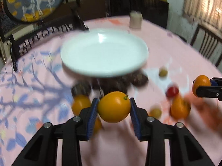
(1) Please give distance of the white plate at pixel (104,53) from the smooth orange-yellow fruit at pixel (114,107). Give it in inches.
Solution: 9.0in.
(2) need width of the smooth orange-yellow fruit at pixel (114,107)
Give it in inches.
Solution: 1.5in.
(3) What distance is the smooth orange-yellow fruit at pixel (114,107) from the camera at (inches)?
Solution: 3.8in.
(4) I'd like the distance from the camera to the white plate at pixel (104,53). Give it in inches.
Solution: 11.8in.
